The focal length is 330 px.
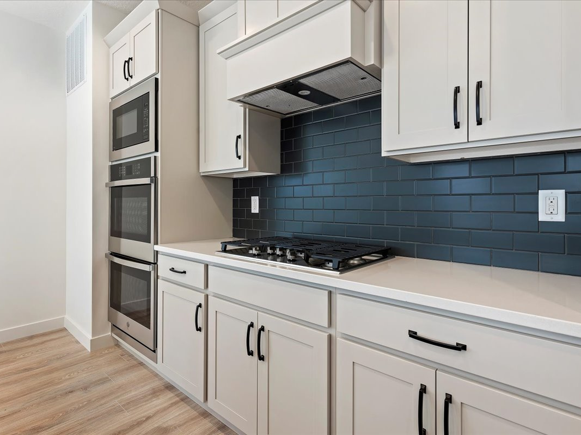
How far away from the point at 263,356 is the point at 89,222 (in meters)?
2.00

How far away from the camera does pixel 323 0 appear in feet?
4.57

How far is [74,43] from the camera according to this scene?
2.82m

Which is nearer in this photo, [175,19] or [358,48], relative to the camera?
[358,48]

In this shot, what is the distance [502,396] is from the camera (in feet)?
2.89

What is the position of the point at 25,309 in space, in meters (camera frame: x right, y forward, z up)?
(-2.40, 2.87, -0.83)

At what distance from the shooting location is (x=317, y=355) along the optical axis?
125 cm

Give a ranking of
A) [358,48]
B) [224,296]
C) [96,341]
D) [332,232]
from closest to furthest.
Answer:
[358,48]
[224,296]
[332,232]
[96,341]

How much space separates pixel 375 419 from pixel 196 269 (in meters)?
1.13

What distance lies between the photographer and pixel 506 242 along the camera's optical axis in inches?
55.5

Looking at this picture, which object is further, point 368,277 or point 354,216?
point 354,216

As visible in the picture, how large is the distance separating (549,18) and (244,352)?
67.3 inches

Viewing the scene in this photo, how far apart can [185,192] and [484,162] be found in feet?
5.87

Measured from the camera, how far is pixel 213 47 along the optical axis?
7.18 feet

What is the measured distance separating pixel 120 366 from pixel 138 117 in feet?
6.01

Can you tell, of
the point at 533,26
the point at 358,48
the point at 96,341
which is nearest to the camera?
the point at 533,26

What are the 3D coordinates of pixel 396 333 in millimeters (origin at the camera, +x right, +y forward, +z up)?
(339, 1057, -371)

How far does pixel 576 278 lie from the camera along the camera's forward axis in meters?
1.24

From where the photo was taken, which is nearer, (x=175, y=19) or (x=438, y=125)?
(x=438, y=125)

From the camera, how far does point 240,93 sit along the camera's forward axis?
5.81 feet

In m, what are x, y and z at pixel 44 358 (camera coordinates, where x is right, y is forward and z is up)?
(-1.92, 2.48, -1.10)

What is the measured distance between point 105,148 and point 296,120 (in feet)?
5.42

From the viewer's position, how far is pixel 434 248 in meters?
1.61
